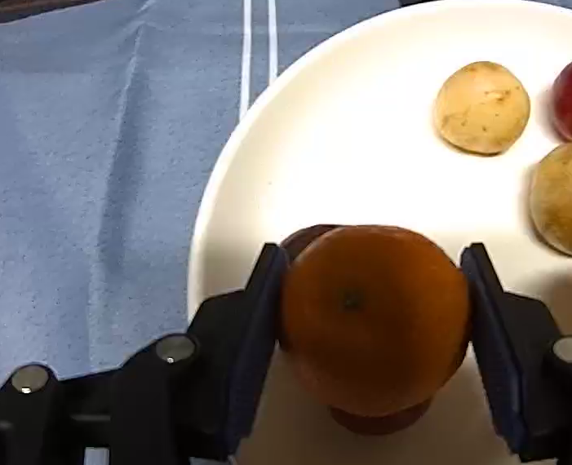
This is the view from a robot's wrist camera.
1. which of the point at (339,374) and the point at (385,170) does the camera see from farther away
the point at (385,170)
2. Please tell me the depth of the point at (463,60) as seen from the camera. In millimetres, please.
202 millimetres
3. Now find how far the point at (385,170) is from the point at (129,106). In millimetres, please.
116 millimetres
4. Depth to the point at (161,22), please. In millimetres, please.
239 millimetres
